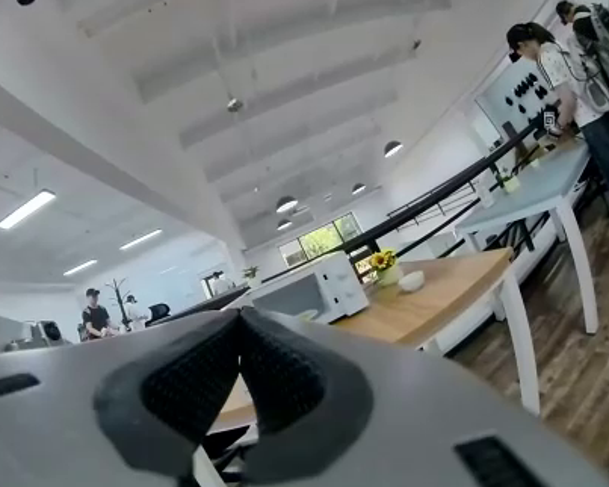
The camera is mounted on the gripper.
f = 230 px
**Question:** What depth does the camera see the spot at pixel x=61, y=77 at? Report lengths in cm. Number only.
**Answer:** 63.9

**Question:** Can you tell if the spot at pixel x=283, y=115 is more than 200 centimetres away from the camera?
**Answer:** Yes.

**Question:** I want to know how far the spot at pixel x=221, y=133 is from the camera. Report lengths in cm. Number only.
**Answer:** 357.5

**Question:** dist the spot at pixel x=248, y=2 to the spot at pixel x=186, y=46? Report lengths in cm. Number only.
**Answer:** 87.6

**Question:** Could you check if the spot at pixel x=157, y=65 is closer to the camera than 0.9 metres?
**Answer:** No.

